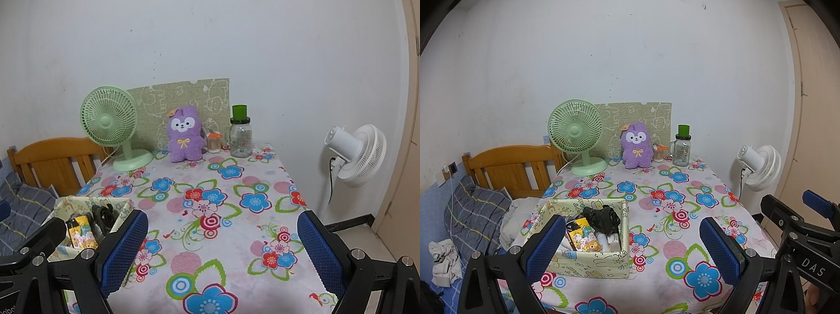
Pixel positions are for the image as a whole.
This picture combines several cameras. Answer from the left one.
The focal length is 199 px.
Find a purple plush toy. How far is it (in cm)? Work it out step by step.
Pixel: (184, 134)
Edges: (167, 135), (201, 133)
Size in the image = √((201 − 167)² + (135 − 133)²) = 34 px
True size ≈ 12.8 cm
Distance from the camera = focal length × true size / size in the image = 199 × 12.8 / 34 = 74.9 cm
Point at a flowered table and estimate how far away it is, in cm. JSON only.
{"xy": [211, 204], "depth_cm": 49.1}
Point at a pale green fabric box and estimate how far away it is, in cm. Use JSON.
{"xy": [63, 211], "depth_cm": 34.0}
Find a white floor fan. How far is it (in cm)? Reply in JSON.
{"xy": [357, 154], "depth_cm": 67.8}
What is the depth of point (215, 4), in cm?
60.8
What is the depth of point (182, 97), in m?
0.773
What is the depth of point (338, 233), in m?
1.164
